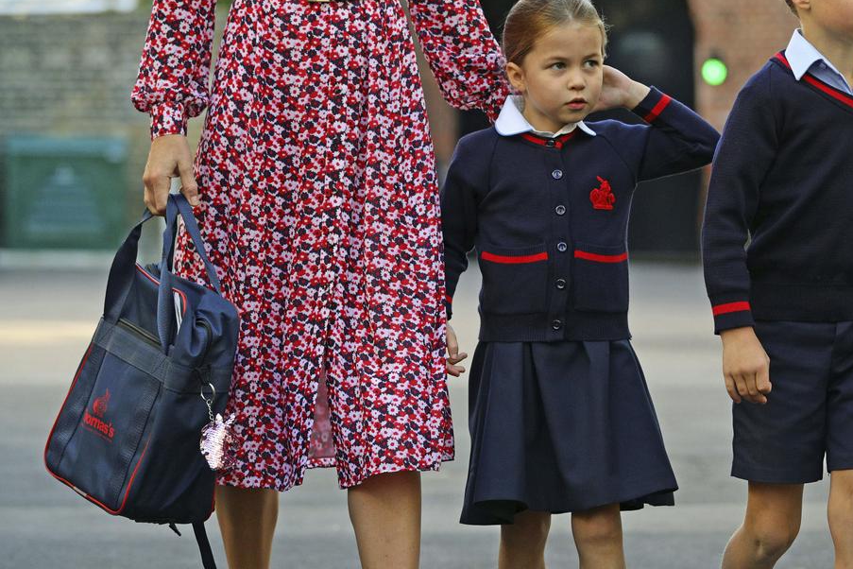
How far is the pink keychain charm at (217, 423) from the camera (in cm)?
708.6
